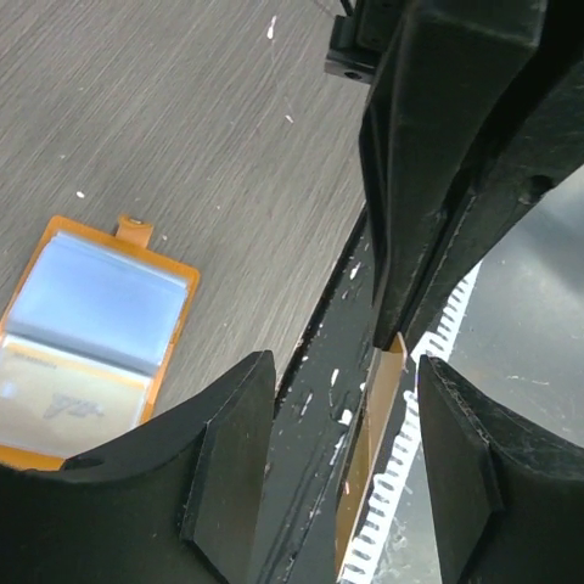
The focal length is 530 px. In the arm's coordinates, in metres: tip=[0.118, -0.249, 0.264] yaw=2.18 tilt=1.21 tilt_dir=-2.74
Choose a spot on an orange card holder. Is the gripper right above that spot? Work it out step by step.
Orange card holder: at (61, 394)
Going straight down, the gripper lands at: (175, 410)
Offset right in the image: about -0.071 m
Offset up in the image: about 0.007 m
Image right, in the arm's axes = (cos(yaw), sin(yaw)) = (cos(2.18), sin(2.18)) = (-0.572, 0.820)
Image up, in the arm's axes = (-sin(yaw), cos(yaw)) = (-0.820, -0.572)
Move = offset right * image right + offset up * image up = -0.071 * (-0.572, 0.820) + 0.007 * (-0.820, -0.572) = (0.035, -0.062) m
New position = tip + move = (0.118, -0.249) + (0.035, -0.062) = (0.153, -0.311) m
Length of the move = sqrt(0.035^2 + (-0.062)^2) = 0.071 m
Lined up (within 0.02 m)? 0.071 >= 0.02, so no
